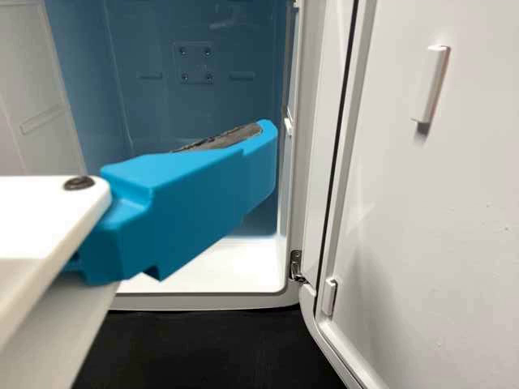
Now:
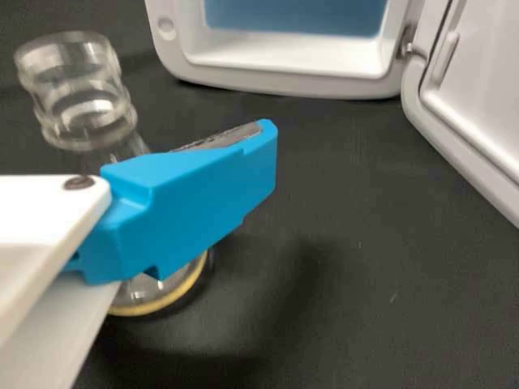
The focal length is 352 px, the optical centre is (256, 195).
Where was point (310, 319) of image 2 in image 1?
out of view
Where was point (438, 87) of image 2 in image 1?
[329, 319]
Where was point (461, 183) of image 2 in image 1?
out of view
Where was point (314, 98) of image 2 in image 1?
[217, 312]
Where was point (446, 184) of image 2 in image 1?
out of view
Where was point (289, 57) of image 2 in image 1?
[189, 269]
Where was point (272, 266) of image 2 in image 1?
out of view
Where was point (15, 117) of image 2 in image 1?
out of view
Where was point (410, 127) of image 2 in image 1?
[314, 348]
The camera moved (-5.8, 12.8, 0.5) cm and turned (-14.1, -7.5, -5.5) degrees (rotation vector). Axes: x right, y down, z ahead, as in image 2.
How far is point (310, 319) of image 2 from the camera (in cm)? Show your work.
Same point in image 1: out of view, so can't triangulate
Estimated depth: about 20.4 cm
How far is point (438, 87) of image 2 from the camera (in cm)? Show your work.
Same point in image 1: (329, 319)
Lens distortion: small
Without the rotation = (329, 319) rotated by (14.1, 7.5, 5.5) degrees = (365, 239)
Parallax in y = 239 - 87 = 152 px
Pixels from centre = 239 - 195 = 44 px
Depth = (focal length * move down - pixels from centre * move ahead) / parallax = (352 * 12.8 - 44 * 0.5) / 152 = (4505.6 - 22) / 152 = 4483.6 / 152 = 29.5 cm
